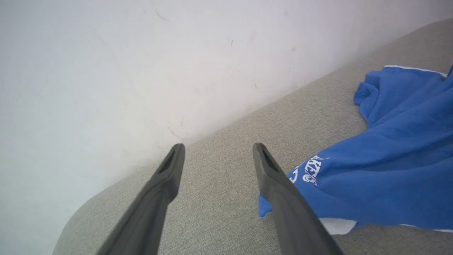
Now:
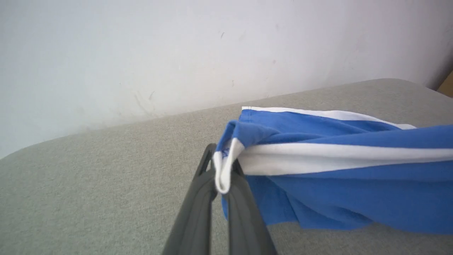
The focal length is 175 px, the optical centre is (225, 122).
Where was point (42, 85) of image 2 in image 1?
[88, 141]
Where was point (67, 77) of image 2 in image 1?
[106, 128]
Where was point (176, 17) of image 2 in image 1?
[183, 42]
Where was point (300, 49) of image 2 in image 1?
[318, 27]
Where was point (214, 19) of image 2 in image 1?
[220, 30]
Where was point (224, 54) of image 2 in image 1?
[239, 60]
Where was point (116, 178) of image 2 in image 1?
[171, 217]
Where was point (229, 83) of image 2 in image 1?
[252, 87]
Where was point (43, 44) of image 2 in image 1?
[79, 106]
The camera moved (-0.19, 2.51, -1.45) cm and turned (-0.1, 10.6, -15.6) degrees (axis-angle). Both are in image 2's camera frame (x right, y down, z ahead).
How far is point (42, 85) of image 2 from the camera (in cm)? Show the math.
In image 1: (88, 141)
Lens distortion: too large to triangulate
Estimated depth ≈ 37.3 cm
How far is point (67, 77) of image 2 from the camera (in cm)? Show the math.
In image 1: (106, 128)
Lens distortion: too large to triangulate
Estimated depth ≈ 37.9 cm
